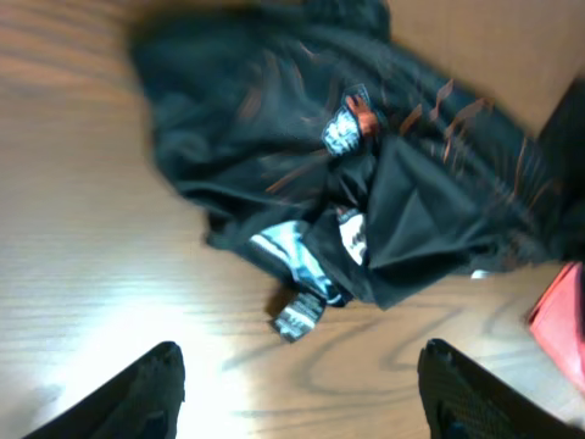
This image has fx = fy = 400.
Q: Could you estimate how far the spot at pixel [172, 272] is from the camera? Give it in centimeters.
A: 28.9 centimeters
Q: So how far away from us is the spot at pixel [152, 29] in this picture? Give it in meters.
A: 0.260 meters
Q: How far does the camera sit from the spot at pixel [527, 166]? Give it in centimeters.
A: 42.1 centimeters
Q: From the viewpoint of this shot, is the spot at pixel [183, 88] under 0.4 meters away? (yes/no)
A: yes
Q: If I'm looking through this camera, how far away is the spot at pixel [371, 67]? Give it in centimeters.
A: 31.1 centimeters
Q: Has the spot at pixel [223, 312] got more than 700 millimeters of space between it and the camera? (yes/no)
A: no
